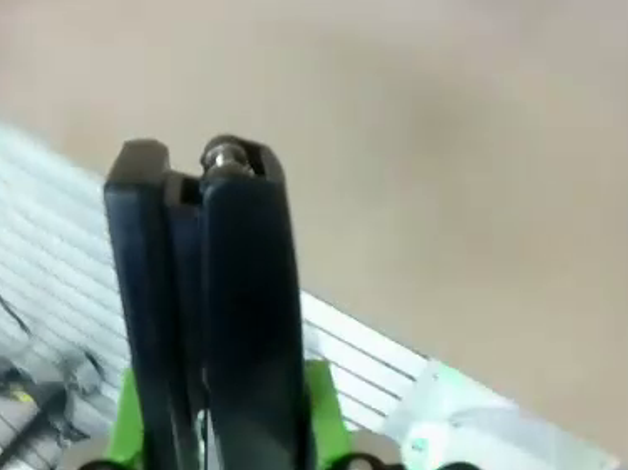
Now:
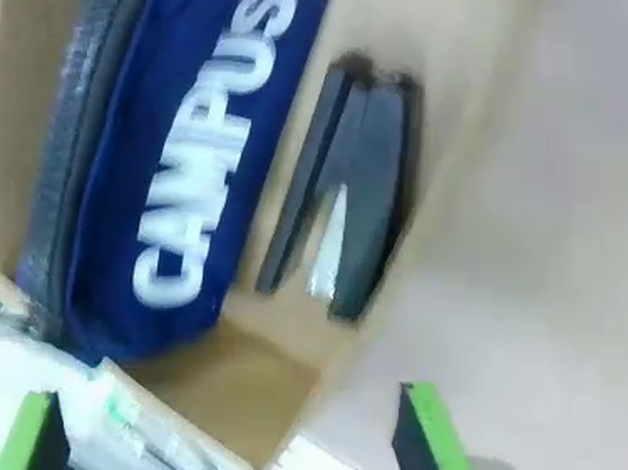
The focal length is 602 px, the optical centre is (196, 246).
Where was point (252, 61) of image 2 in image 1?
out of view
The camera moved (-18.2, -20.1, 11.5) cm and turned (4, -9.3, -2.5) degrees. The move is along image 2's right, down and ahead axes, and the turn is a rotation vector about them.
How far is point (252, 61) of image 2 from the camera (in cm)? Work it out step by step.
Same point in image 1: out of view, so can't triangulate
Estimated depth ≈ 23.2 cm
